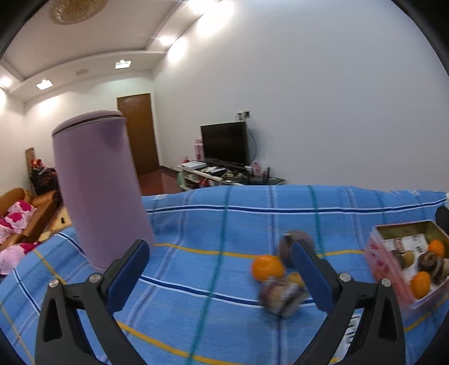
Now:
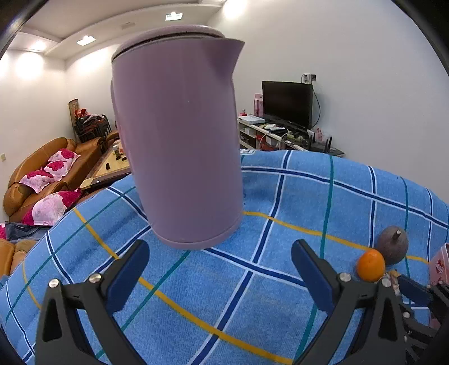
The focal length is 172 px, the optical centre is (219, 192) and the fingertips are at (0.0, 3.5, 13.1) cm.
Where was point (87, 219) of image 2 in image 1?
[44, 256]
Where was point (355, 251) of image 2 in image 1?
[251, 261]
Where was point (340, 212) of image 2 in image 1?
[236, 231]
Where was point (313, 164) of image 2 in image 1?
[212, 196]
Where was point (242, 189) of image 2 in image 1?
[150, 227]
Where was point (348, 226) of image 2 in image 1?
[246, 241]
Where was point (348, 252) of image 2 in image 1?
[244, 263]
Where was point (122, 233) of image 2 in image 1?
[68, 266]
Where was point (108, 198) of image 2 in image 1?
[58, 240]
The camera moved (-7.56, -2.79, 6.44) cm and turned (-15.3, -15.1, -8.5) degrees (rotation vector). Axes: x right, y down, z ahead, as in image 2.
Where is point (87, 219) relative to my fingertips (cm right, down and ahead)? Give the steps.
In image 1: (44, 256)
Lens distortion: too large to triangulate
Depth by eye ≈ 20.6 cm
Right of the camera ≈ -20.4 cm
Down from the camera ≈ 4.3 cm
Offset = (right, down, depth) - fingertips = (-20.4, 4.3, 20.6) - (0.0, 3.5, 13.1) = (-20.4, 0.8, 7.5) cm
Would closing now pinch that exact spot? no
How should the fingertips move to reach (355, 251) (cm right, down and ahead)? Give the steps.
In image 1: (251, 261)
Lens distortion: too large to triangulate
Depth by eye ≈ 15.8 cm
Right of the camera ≈ 17.2 cm
Down from the camera ≈ 7.5 cm
Offset = (right, down, depth) - fingertips = (17.2, 7.5, 15.8) - (0.0, 3.5, 13.1) = (17.2, 4.0, 2.7) cm
Would closing now pinch that exact spot? no
